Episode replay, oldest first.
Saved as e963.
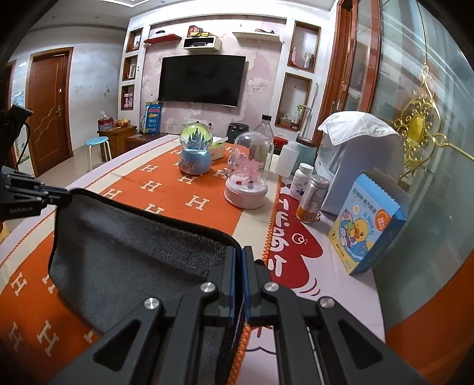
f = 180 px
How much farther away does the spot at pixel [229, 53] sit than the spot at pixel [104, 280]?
About 54.6 inches.
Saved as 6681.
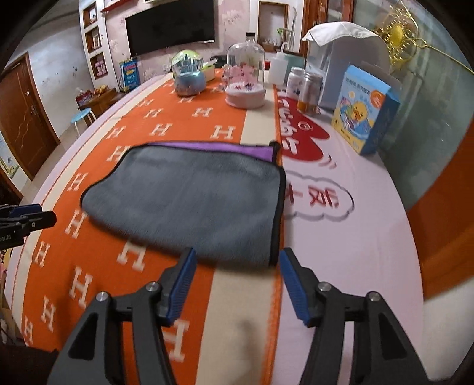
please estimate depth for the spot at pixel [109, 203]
About 8.4 inches.
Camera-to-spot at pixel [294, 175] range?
About 10.9 inches.
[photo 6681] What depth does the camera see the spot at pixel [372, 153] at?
About 12.7 inches.
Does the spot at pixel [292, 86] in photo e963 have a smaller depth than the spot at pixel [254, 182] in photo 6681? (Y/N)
N.
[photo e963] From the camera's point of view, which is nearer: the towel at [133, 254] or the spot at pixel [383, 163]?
The towel at [133, 254].
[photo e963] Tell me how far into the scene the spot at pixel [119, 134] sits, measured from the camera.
About 73.8 inches.
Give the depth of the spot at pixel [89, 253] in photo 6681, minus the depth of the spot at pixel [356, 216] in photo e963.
-4.6 inches.
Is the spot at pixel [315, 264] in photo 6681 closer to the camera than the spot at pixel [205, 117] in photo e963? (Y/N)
Y.
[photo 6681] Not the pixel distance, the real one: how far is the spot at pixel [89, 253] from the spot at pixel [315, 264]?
About 12.2 inches.
